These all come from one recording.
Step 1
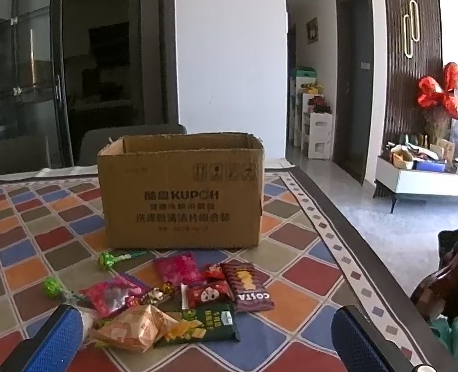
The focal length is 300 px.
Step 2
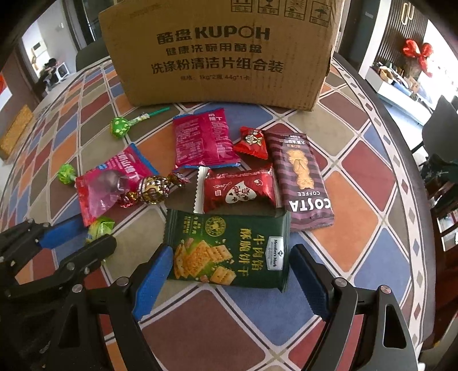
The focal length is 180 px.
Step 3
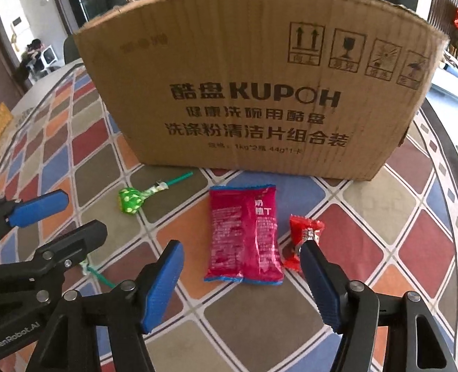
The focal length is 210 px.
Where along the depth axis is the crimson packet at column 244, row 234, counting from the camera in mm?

about 150mm

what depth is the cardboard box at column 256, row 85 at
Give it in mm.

about 110mm

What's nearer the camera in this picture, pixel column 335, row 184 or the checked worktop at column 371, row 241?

the checked worktop at column 371, row 241

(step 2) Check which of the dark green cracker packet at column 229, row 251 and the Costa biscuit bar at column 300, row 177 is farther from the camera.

the Costa biscuit bar

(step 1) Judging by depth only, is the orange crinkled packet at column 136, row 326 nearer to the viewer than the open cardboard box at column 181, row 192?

yes

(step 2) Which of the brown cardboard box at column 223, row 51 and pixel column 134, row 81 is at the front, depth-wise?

the brown cardboard box at column 223, row 51

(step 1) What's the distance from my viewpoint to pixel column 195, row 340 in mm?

about 279mm

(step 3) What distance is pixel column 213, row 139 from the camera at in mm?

about 159mm

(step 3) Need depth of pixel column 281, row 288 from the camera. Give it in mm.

about 141mm

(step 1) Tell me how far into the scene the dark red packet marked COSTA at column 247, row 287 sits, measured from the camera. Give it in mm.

about 354mm

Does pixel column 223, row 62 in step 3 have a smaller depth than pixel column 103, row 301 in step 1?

yes

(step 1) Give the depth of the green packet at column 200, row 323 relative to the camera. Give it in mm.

about 293mm

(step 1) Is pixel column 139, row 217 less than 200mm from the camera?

no

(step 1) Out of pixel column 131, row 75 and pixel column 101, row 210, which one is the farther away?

pixel column 131, row 75

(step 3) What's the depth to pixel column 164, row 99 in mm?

about 130mm

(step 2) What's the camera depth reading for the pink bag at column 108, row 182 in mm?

about 120mm

